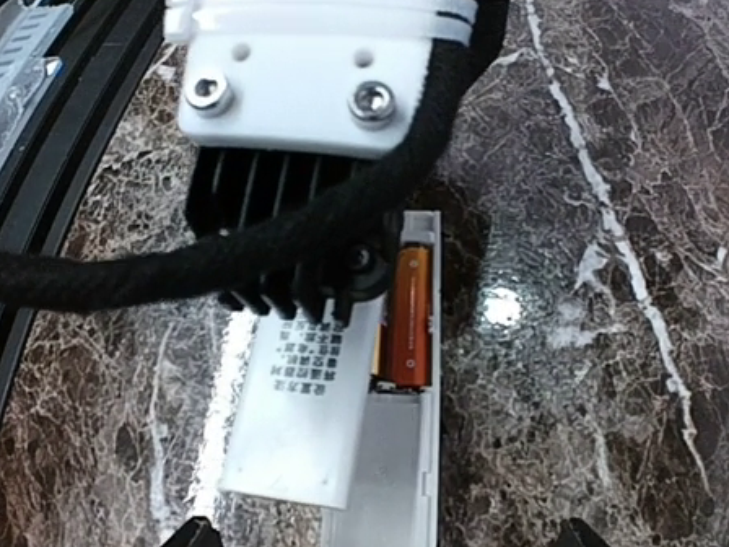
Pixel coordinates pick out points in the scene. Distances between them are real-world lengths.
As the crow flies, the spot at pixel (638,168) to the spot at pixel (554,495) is 5.2 inches.
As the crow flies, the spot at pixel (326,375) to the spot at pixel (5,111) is 9.7 inches.
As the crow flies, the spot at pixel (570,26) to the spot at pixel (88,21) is 10.6 inches.
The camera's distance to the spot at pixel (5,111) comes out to 9.6 inches.
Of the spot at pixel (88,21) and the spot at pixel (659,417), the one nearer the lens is the spot at pixel (659,417).
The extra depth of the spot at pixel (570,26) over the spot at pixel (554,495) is 3.8 inches.
